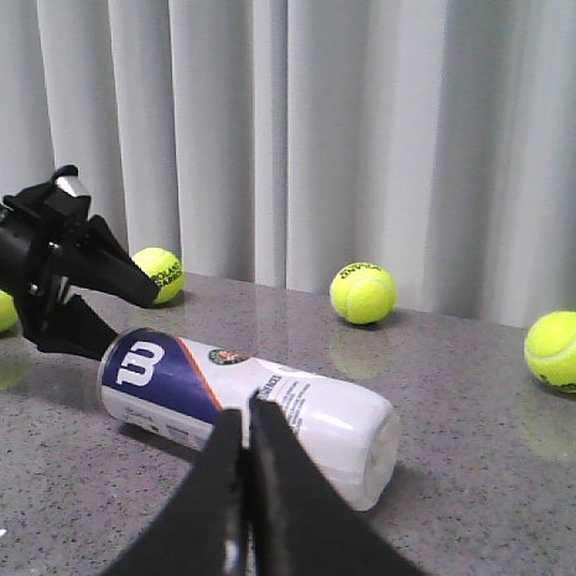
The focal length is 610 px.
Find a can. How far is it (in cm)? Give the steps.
Pixel: (164, 383)
Endpoints: (105, 353), (396, 461)
Apparent size = √((396 − 105)² + (461 − 353)²) = 310 px
Real size ≈ 21.0 cm
Distance = focal length × real size / apparent size = 610 × 21.0 / 310 = 41.3 cm
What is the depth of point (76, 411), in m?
0.501
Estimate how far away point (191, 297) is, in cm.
75.6
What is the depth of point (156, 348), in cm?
42.8
